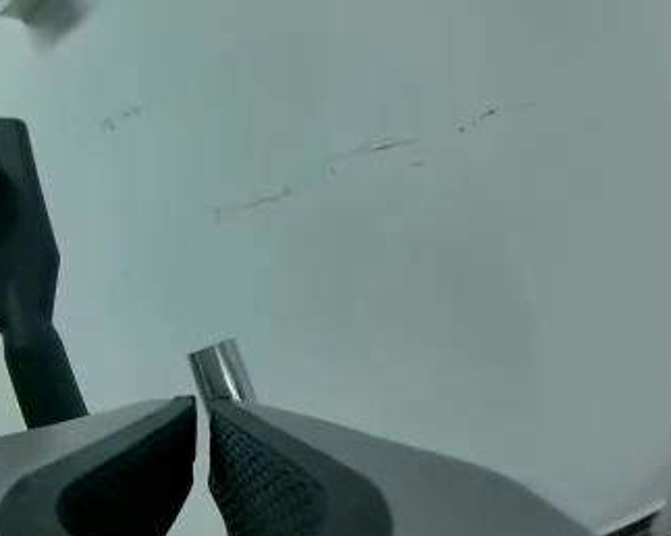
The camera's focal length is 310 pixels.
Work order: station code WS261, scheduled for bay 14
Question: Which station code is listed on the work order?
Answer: The station code listed is WS261.

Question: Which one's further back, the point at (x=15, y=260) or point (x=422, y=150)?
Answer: point (x=422, y=150)

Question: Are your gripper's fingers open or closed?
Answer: Nearly closed, with a narrow gap

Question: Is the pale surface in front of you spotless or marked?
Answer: Marked with dark scuffs

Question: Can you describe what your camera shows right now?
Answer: I'm looking at a pale, greenish-grey surface with several dark scuff marks across it. My two gripper fingers reach in from the bottom edge, with a shiny metal cylinder just beyond their tips. A dark object comes in along the left side, and small parts of other things show at the top-left and bottom-right corners.

